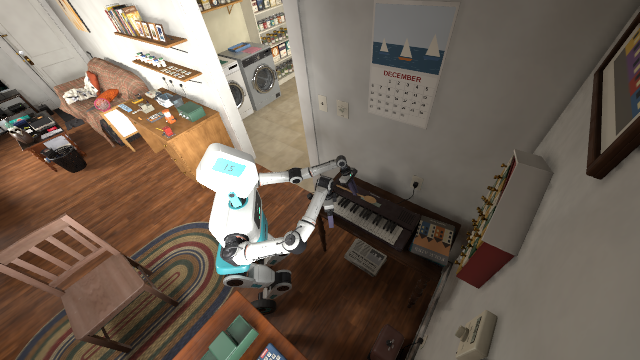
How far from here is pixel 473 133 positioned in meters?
1.124

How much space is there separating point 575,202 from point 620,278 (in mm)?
250

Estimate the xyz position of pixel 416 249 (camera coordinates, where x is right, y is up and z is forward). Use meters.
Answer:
(0.547, -0.394, 1.351)

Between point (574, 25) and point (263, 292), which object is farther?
point (263, 292)

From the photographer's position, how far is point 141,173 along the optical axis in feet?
10.522

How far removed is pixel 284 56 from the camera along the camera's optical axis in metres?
4.513

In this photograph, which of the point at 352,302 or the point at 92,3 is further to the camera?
the point at 92,3

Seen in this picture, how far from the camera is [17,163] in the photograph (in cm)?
365.9

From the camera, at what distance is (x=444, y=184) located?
1.410 meters

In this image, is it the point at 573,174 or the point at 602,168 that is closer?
the point at 602,168

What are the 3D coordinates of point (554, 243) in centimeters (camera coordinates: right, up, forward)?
(46.3, -12.5, 47.1)

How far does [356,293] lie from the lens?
1.910 m

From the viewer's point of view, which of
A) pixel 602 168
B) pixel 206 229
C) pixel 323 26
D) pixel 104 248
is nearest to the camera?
pixel 602 168

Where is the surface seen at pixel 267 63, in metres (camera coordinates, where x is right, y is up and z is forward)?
(-0.839, 1.863, 3.811)

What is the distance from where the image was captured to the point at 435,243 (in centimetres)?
136.5

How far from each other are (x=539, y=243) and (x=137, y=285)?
2160 mm

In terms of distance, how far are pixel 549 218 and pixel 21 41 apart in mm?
7423

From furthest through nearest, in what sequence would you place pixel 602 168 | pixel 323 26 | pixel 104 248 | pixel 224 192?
1. pixel 104 248
2. pixel 323 26
3. pixel 224 192
4. pixel 602 168

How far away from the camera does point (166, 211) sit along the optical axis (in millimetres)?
2700

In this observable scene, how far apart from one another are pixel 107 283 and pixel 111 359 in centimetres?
59.7

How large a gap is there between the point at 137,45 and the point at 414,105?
351.3 cm

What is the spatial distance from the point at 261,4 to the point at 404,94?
3726 millimetres

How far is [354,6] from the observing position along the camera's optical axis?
1.097 m
